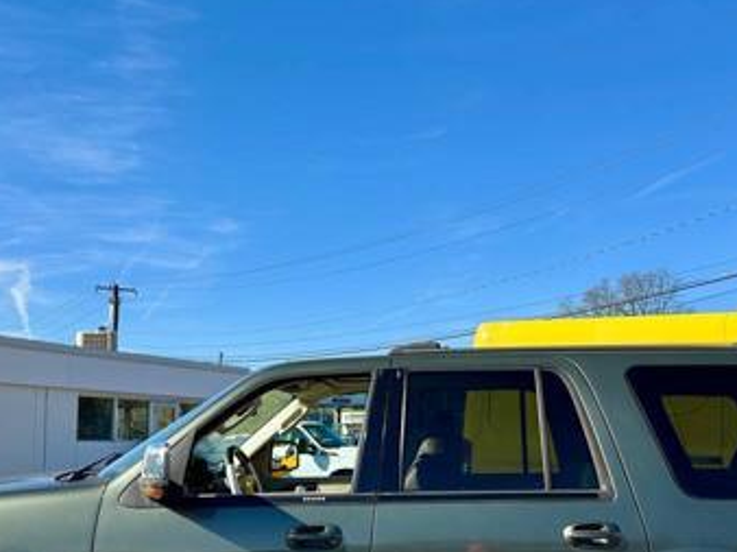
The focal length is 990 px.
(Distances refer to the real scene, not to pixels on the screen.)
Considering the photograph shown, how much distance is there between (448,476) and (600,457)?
2.23 ft

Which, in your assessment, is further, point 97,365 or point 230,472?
point 97,365

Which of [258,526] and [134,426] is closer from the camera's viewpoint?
[258,526]

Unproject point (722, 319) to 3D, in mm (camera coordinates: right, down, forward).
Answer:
(2953, 367, 8093)

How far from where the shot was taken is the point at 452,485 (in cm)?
427

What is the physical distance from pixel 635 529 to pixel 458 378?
3.41ft

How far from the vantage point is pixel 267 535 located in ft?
13.7

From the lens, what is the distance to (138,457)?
4.56m

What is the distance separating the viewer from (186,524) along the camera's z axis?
14.0ft

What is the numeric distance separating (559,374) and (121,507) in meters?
2.05

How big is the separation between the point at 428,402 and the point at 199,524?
45.2 inches

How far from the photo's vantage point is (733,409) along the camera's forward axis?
451 cm

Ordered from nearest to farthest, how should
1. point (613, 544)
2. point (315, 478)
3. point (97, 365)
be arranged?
point (613, 544) < point (315, 478) < point (97, 365)

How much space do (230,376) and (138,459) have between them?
26502mm

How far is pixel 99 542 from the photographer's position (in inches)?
168

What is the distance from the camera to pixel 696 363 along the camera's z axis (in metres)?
4.51

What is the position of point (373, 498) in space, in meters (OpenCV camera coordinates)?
(0.02, 0.97, 4.25)

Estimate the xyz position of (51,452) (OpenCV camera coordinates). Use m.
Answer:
(-7.05, 3.95, 22.00)

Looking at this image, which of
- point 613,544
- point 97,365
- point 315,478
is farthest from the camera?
point 97,365

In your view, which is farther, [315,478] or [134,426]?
[134,426]

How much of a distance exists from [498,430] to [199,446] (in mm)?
1379

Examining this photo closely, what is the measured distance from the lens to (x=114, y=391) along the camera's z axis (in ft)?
78.5

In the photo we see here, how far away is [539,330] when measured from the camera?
27.8ft
